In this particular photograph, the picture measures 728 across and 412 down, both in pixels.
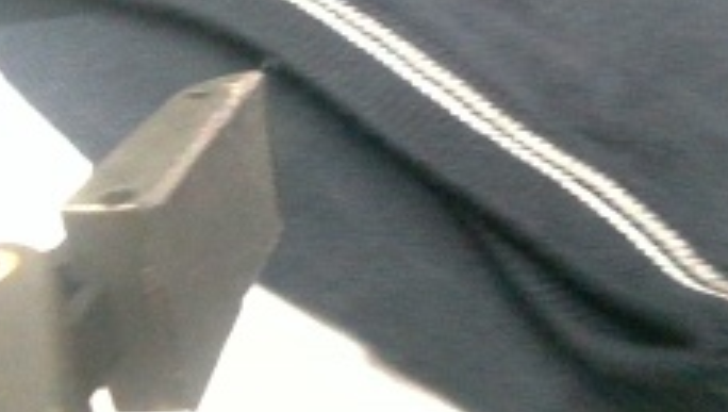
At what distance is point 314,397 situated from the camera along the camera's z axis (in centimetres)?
13.1

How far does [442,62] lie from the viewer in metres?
0.148

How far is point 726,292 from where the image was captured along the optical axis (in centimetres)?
11.6

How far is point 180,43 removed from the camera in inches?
6.10

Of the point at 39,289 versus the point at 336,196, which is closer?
the point at 39,289

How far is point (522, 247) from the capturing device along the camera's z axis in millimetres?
128

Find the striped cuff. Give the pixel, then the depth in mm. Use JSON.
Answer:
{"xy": [688, 340], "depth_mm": 113}

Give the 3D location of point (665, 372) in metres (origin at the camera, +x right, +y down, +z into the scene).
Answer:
(0.051, 0.028, 0.113)

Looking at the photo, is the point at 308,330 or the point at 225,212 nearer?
the point at 225,212

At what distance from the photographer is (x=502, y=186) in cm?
13.1

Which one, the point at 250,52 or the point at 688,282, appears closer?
the point at 688,282

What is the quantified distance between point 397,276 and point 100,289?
0.198 feet

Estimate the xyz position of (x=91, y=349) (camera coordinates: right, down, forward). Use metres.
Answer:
(-0.028, 0.015, 0.077)

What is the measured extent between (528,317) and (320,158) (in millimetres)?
51

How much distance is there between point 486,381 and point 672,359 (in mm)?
32

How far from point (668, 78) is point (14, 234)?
13.9 centimetres

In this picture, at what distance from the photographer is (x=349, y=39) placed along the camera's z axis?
0.149 m

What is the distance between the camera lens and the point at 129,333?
3.20 inches
